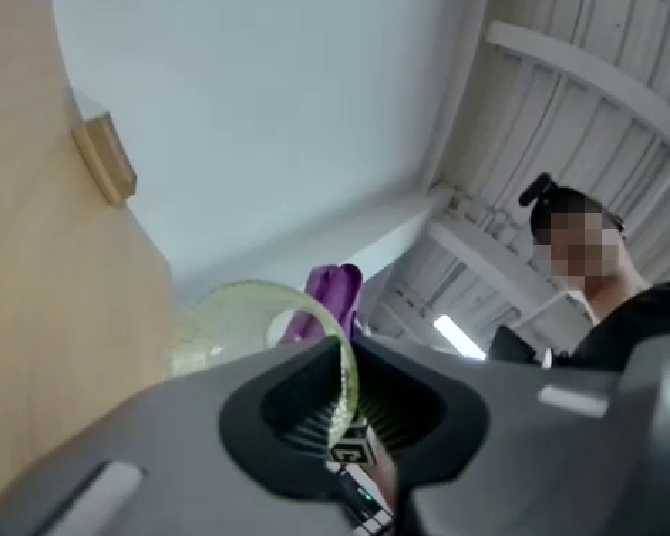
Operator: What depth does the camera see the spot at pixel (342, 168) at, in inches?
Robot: 40.3 inches
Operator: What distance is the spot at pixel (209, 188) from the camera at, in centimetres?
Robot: 69.4 centimetres
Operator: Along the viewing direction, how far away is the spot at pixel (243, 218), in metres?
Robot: 0.894 metres
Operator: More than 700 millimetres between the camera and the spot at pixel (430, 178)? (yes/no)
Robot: Yes
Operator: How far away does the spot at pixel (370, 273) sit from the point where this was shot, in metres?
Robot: 1.675 metres
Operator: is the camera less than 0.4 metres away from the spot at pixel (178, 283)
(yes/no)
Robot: No
